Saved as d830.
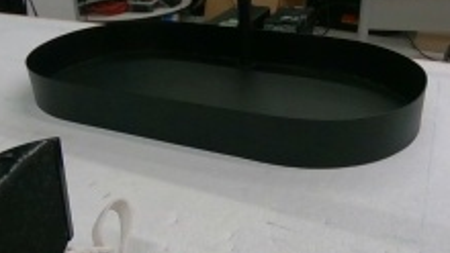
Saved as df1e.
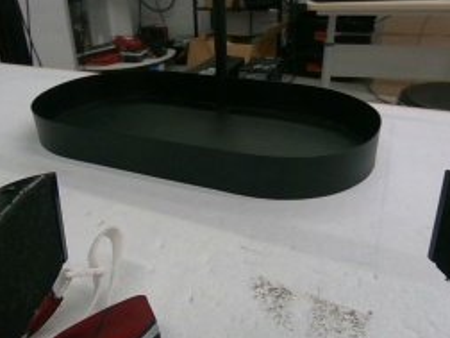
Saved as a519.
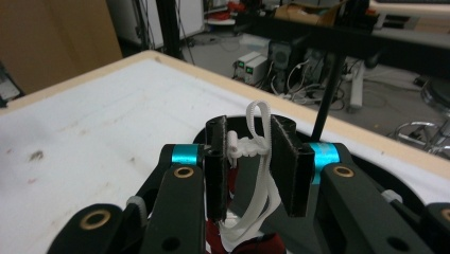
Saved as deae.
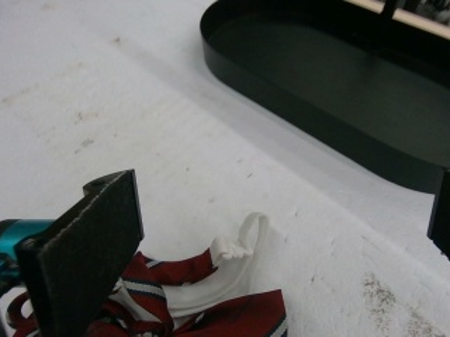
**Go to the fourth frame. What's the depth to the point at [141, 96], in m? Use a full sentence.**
From the lens, the point at [141, 96] is about 0.272 metres away.

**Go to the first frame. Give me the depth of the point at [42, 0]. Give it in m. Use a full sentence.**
The camera sees the point at [42, 0] at a depth of 2.460 metres.

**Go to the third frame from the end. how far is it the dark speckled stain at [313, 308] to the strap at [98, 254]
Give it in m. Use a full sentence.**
Measured in 3D, the distance from the dark speckled stain at [313, 308] to the strap at [98, 254] is 0.108 metres.

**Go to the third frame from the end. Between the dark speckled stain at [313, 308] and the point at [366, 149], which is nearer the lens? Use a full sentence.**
Looking at the point at [366, 149] and the dark speckled stain at [313, 308], what sits nearer the lens is the dark speckled stain at [313, 308].

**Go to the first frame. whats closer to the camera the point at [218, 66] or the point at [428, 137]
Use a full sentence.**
Comparing the point at [218, 66] and the point at [428, 137], the smaller distance from the camera belongs to the point at [428, 137].

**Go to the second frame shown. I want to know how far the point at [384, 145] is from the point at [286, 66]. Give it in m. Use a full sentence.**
Between the point at [384, 145] and the point at [286, 66], the distance is 2.663 metres.

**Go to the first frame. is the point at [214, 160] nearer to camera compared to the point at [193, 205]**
Nope.

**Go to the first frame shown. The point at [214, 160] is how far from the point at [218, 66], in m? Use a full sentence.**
The Euclidean distance from the point at [218, 66] to the point at [214, 160] measures 0.156 metres.

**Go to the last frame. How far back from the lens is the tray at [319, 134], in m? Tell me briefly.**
The tray at [319, 134] is at a depth of 0.223 metres.

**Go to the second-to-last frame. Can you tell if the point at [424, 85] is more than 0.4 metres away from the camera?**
Yep.

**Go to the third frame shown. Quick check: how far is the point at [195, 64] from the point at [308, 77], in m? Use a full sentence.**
From the point at [195, 64] to the point at [308, 77] it is 1.037 metres.

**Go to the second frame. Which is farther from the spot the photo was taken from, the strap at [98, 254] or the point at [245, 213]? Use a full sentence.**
Of the strap at [98, 254] and the point at [245, 213], the camera is farther from the point at [245, 213].

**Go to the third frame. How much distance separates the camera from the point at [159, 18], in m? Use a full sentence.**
The camera sees the point at [159, 18] at a depth of 1.367 metres.

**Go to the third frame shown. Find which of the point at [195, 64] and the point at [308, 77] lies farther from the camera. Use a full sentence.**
Of the point at [195, 64] and the point at [308, 77], the camera is farther from the point at [195, 64].

